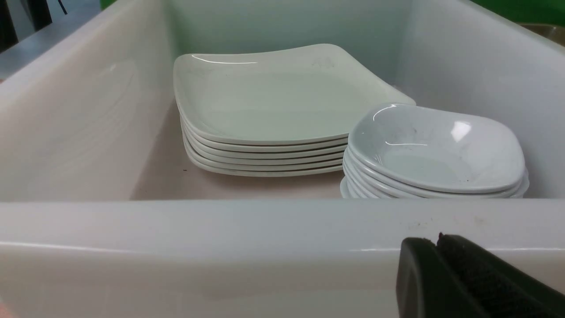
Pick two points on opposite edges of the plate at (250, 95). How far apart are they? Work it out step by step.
Actual size ≈ 23.4 cm
Edge pixels: (177, 104), (393, 87)
Size in pixels = sqrt((393 - 177)^2 + (104 - 87)^2) = 217 px
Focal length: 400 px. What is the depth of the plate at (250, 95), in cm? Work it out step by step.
Distance from the camera = focal length * actual size / size in pixels = 400 * 23.4 / 217 = 43.1 cm
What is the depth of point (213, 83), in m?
0.492
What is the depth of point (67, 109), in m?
0.268
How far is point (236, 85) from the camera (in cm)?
49.2
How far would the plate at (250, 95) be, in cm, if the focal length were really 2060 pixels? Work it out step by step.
Distance from the camera = focal length * actual size / size in pixels = 2060 * 23.4 / 217 = 222.1 cm
